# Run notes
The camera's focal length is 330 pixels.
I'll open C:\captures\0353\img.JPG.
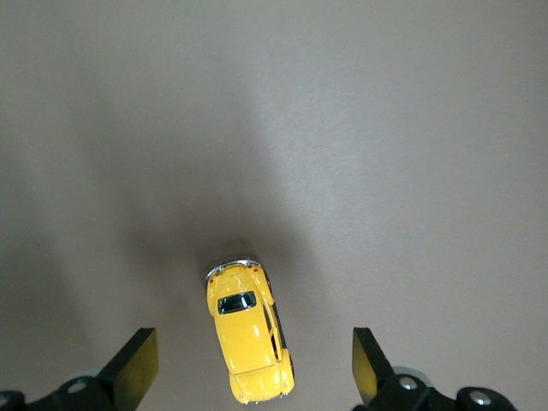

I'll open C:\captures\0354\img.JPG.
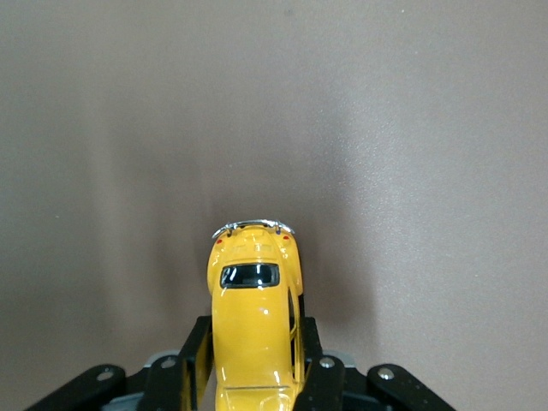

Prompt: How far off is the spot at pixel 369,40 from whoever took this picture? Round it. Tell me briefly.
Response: That's 16 centimetres.

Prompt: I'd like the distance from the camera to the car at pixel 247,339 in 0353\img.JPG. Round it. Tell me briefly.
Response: 23 centimetres.

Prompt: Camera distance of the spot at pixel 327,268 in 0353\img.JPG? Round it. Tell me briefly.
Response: 25 centimetres or so.

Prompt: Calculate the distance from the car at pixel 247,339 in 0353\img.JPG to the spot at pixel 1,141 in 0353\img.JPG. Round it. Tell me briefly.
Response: approx 22 centimetres

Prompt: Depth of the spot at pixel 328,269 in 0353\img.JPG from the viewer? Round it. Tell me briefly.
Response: Roughly 25 centimetres from the viewpoint.

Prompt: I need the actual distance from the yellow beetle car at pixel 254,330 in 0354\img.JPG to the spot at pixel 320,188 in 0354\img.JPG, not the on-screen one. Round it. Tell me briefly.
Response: Around 7 centimetres.

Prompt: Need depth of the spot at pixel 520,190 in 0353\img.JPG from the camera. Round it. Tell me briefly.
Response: Looks like 25 centimetres.

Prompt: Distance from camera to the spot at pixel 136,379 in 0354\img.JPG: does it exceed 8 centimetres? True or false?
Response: True.

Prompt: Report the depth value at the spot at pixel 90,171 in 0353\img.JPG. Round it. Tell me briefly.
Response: Maybe 24 centimetres.

